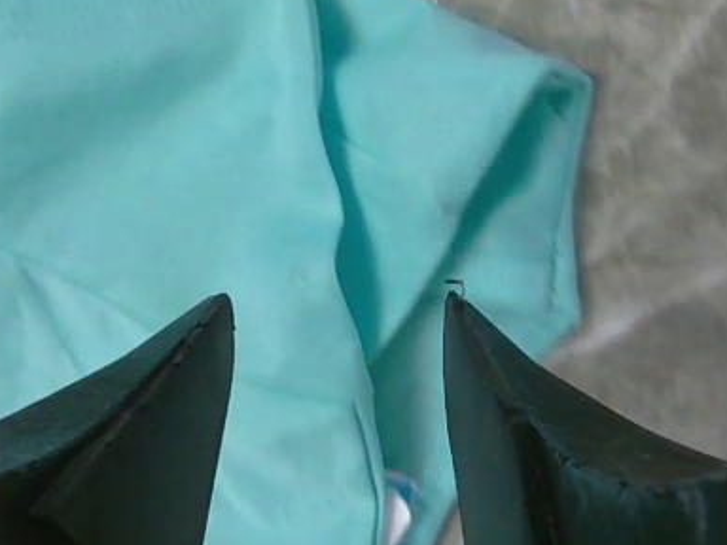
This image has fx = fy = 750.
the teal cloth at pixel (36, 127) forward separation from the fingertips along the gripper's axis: 9 cm
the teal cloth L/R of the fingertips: left
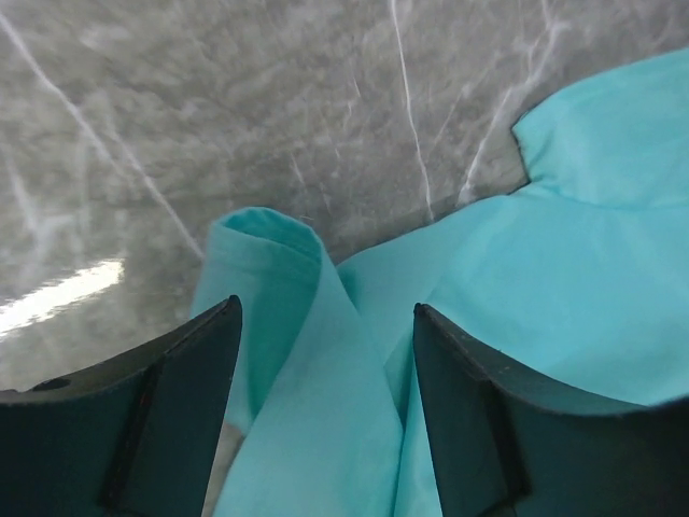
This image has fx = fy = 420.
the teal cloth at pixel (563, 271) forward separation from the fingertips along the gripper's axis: 10 cm
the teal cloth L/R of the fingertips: right
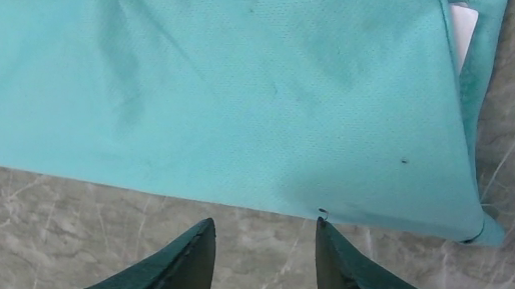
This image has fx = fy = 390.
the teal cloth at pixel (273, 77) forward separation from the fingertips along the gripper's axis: 6 cm
